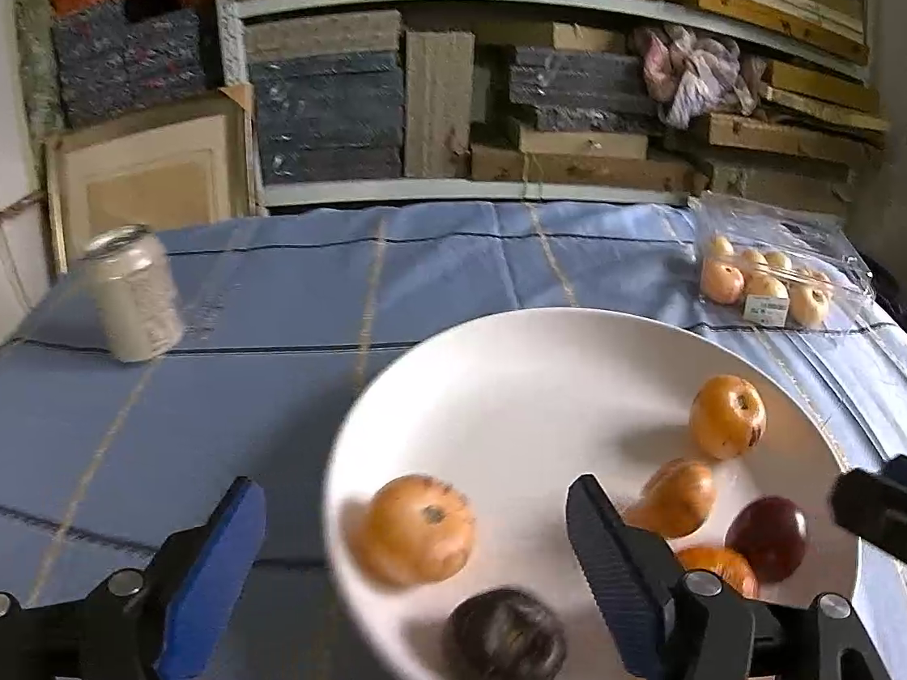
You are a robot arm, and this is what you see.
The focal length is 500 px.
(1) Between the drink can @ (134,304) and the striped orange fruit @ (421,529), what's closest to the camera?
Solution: The striped orange fruit
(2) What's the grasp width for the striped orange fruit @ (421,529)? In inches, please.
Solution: 1.7 in
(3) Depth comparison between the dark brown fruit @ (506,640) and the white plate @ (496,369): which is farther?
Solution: The white plate
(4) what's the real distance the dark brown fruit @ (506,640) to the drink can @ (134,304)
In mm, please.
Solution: 306 mm
